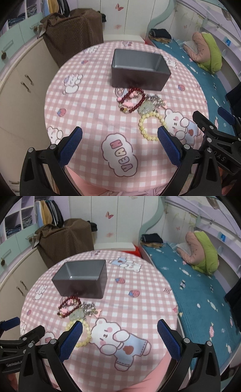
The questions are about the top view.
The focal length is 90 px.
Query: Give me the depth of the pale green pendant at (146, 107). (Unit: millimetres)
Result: Roughly 217 mm.
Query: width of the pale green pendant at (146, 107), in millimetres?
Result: Roughly 29 mm.
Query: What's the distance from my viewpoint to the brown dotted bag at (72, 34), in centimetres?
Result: Roughly 57.2 cm.
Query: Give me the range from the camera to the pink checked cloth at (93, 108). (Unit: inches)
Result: Roughly 8.4 in.
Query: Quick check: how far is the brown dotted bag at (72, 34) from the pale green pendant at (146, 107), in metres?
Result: Roughly 0.838 m.
